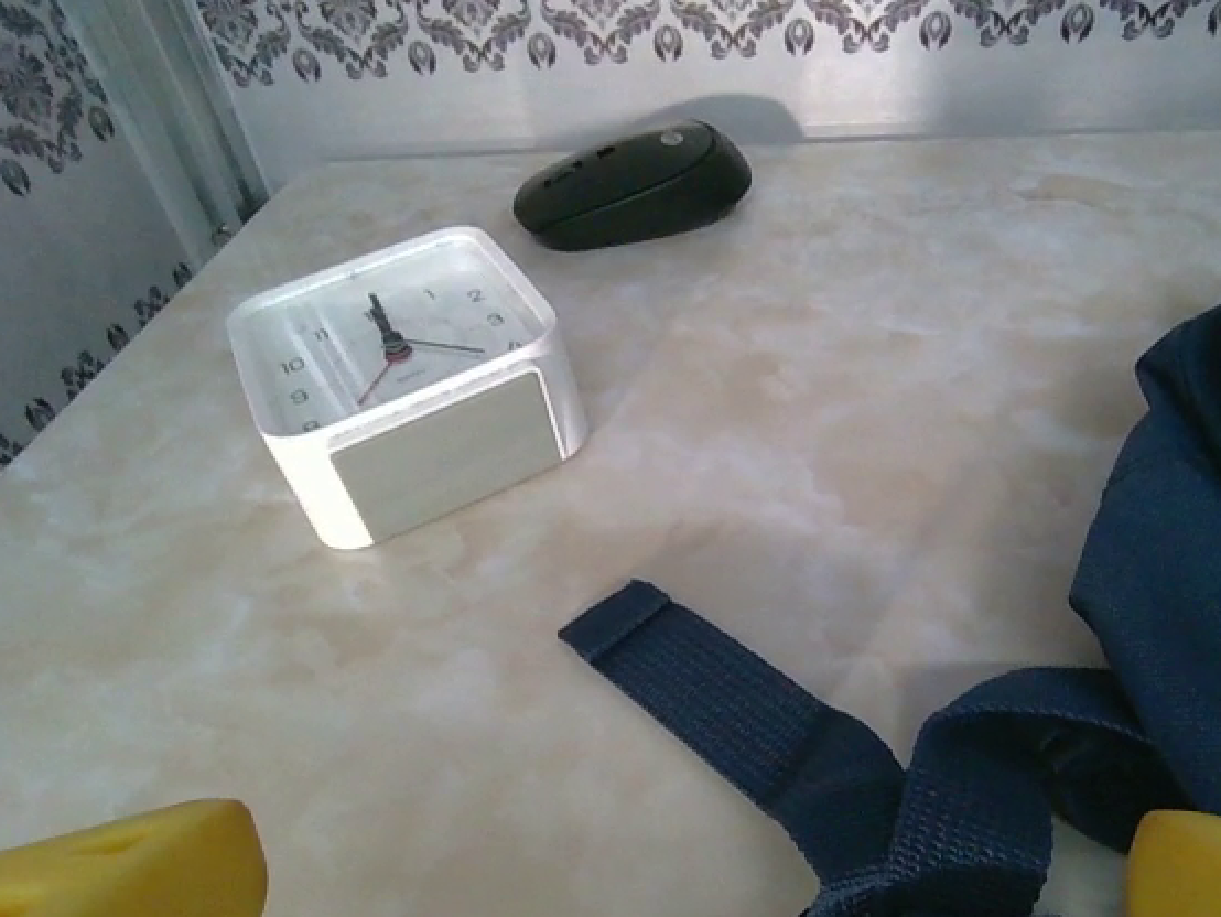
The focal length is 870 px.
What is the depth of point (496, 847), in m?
0.174
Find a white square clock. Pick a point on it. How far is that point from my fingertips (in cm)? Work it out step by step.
Where the fingertips would meet: pixel (691, 852), depth ≈ 9.4 cm
White square clock: pixel (415, 386), depth ≈ 23.7 cm
Forward = object depth − fingertip depth = 23.7 − 9.4 = 14.3 cm
Right of the fingertips ≈ -7.4 cm
Down from the fingertips ≈ -7.5 cm
Straight-line distance = √(forward² + right² + down²) = √(14.3² + (-7.4)² + (-7.5)²) = 17.8 cm
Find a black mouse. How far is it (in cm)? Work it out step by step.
Pixel: (635, 181)
Edges: (515, 219), (746, 162)
Apparent size = √((746 − 515)² + (219 − 162)²) = 238 px
True size ≈ 9.8 cm
Distance = focal length × true size / apparent size = 870 × 9.8 / 238 = 35.8 cm
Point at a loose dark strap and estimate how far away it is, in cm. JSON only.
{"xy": [721, 695], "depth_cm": 19.2}
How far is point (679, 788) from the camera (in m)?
0.181
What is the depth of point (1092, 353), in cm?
27.4
